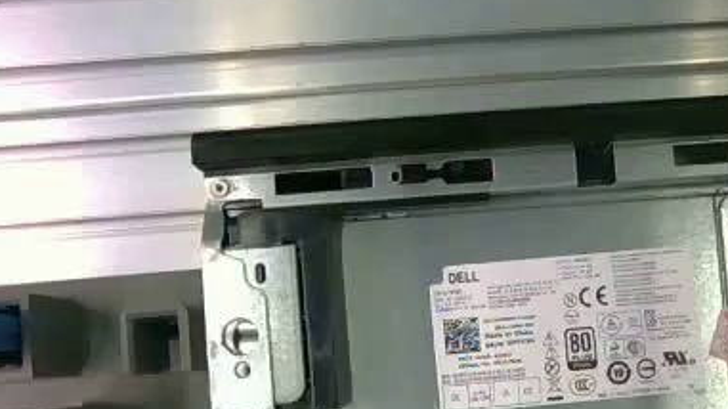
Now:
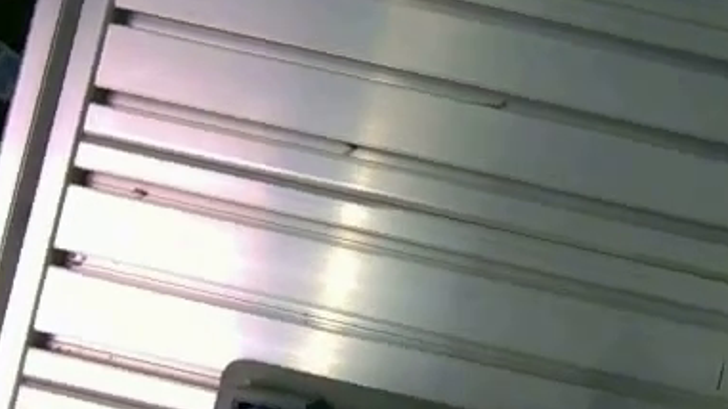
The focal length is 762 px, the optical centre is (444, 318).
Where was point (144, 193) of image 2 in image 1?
out of view
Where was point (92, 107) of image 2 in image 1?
out of view
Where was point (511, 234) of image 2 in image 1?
[20, 117]
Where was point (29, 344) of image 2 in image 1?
out of view
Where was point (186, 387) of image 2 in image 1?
out of view
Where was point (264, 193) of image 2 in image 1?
out of view
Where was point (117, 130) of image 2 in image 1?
out of view
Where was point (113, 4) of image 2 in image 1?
out of view
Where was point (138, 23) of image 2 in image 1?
out of view
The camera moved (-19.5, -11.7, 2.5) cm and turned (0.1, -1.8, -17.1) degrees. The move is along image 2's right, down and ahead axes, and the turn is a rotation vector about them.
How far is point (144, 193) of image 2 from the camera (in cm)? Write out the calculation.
Same point in image 1: out of view, so can't triangulate
Estimated depth ≈ 36.3 cm
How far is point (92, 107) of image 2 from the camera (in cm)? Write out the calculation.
Same point in image 1: out of view, so can't triangulate
Estimated depth ≈ 36.1 cm
